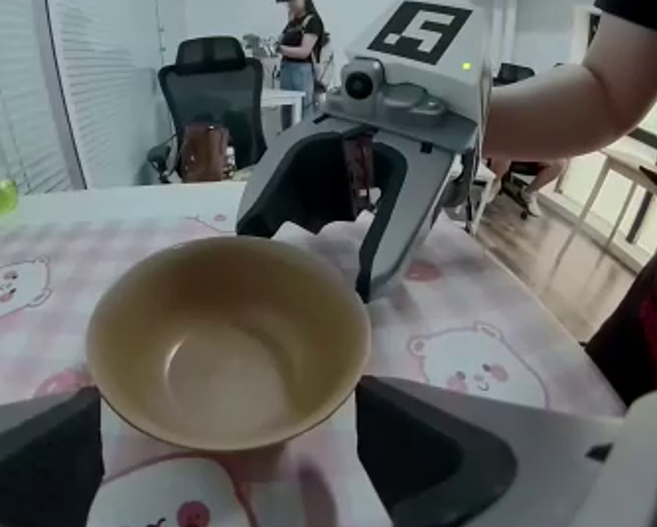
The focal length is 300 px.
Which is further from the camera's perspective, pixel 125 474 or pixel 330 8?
pixel 330 8

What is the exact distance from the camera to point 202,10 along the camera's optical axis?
6.173 feet

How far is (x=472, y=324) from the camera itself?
210mm

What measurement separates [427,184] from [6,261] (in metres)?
0.341

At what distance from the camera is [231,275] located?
152 millimetres

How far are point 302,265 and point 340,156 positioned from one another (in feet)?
0.287

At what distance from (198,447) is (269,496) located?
0.177 feet

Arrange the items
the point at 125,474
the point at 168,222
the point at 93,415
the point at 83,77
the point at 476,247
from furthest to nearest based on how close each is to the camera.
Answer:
1. the point at 83,77
2. the point at 476,247
3. the point at 168,222
4. the point at 125,474
5. the point at 93,415

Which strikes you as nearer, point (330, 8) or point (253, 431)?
point (253, 431)

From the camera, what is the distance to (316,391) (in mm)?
127

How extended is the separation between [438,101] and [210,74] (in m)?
1.454

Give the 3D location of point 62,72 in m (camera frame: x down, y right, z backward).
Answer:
(-0.410, -0.528, -0.374)

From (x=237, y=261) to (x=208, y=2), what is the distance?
9.730 ft

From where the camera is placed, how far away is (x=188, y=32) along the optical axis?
1934 mm

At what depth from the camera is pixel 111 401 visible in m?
0.077

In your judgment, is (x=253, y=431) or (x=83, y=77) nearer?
(x=253, y=431)

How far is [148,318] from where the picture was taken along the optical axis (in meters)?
0.127

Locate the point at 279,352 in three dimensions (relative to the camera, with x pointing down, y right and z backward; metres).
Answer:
(0.046, -0.023, -0.149)

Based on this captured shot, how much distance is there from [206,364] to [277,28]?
118.60 inches

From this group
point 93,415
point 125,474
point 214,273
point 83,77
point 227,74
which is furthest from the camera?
point 227,74

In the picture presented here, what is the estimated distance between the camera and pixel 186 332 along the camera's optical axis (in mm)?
144

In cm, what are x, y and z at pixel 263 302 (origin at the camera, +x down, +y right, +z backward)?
(2.2, -3.4, -15.7)

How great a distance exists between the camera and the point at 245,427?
0.390 ft
